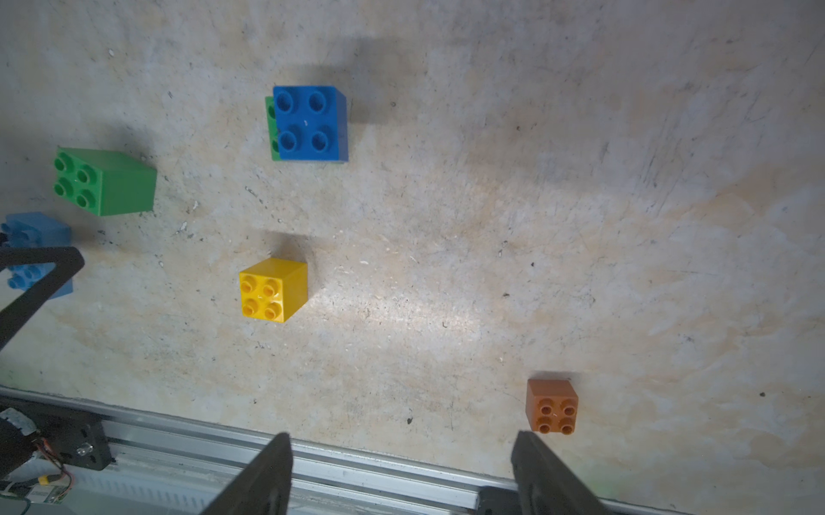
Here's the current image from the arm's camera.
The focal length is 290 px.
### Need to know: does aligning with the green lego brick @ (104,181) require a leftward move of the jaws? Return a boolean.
true

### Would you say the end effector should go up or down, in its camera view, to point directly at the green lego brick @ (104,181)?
up

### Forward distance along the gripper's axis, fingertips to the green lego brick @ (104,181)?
13.6 centimeters

